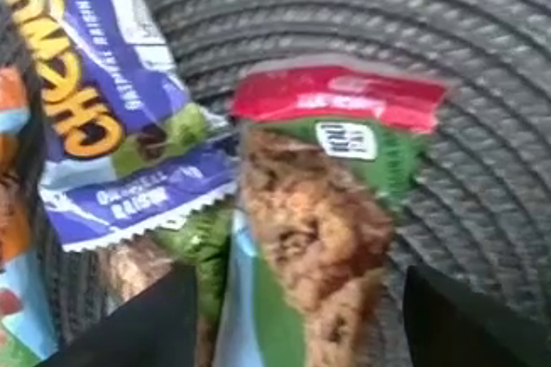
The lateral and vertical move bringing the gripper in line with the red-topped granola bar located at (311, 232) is 0.0 cm right and 1.6 cm up.
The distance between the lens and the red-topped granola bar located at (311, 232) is 9.4 cm.
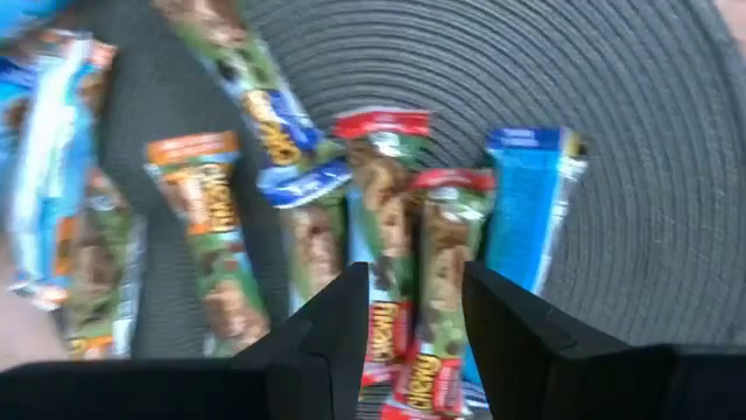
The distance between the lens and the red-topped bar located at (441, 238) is 16.3 cm.
